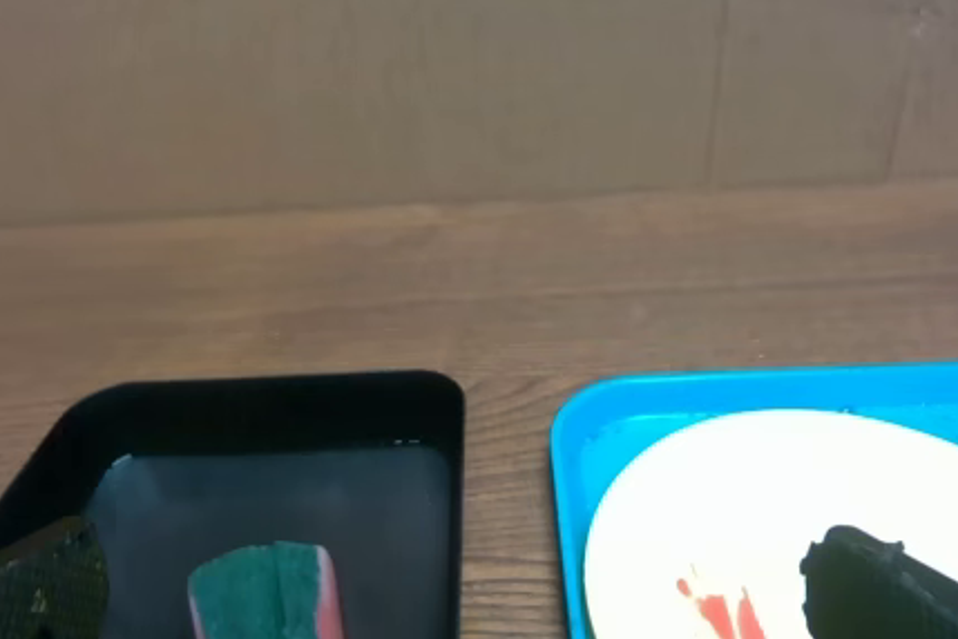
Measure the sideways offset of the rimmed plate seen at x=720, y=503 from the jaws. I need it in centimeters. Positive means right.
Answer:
10.8
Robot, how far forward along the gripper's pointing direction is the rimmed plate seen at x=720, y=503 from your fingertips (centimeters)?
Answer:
16.0
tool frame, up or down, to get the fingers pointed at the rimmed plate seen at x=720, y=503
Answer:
down
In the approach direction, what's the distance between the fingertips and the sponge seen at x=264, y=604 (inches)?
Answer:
4.2
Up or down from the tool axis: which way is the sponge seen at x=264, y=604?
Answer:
down
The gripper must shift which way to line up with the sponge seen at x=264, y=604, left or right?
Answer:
left
